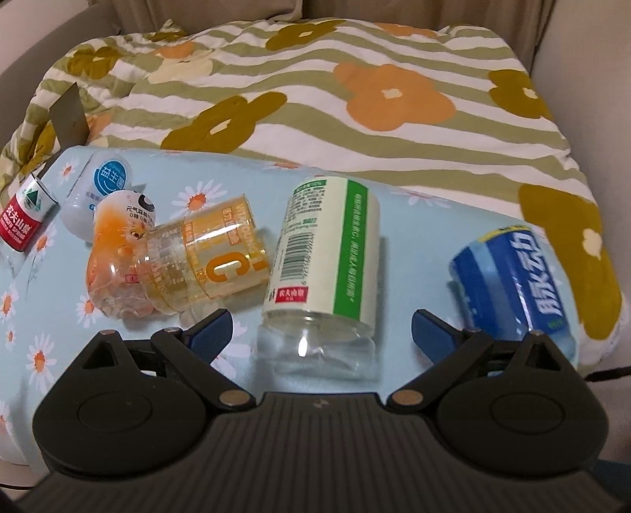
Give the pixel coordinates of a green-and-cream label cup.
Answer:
(327, 272)

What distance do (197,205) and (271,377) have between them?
16.2 cm

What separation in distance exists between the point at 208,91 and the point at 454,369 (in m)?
0.871

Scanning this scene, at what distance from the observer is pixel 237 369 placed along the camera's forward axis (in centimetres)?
17.5

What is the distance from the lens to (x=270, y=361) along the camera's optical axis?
178mm

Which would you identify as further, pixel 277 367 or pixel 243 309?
pixel 243 309

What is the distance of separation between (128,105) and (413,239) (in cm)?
100.2

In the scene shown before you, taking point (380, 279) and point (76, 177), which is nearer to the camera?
point (380, 279)

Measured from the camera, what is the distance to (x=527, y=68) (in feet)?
2.704

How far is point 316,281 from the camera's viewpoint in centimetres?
13.8

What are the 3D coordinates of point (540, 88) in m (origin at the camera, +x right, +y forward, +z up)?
(0.860, 0.779, 0.596)

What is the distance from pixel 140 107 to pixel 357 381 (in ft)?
3.127

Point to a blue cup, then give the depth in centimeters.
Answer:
[513,283], 13.2 centimeters

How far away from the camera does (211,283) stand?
0.166 metres

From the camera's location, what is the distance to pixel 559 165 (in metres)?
0.420

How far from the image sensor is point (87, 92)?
744 millimetres

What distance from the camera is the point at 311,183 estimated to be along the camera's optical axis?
0.174 m

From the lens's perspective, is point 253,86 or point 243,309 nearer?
point 243,309

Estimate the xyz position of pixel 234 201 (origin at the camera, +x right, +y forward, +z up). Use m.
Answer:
(-0.051, 0.173, 0.025)
